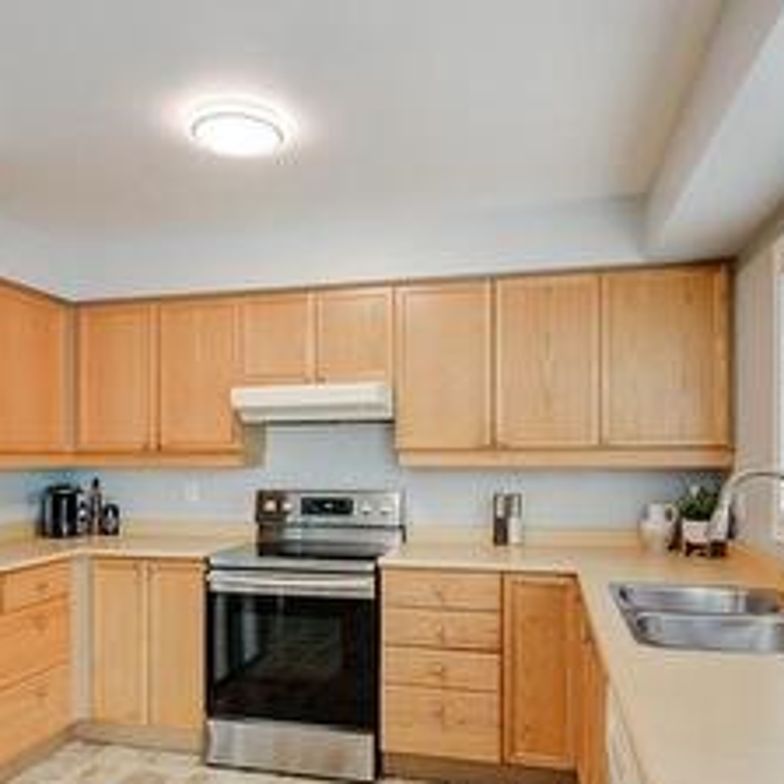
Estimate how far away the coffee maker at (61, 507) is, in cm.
356.4
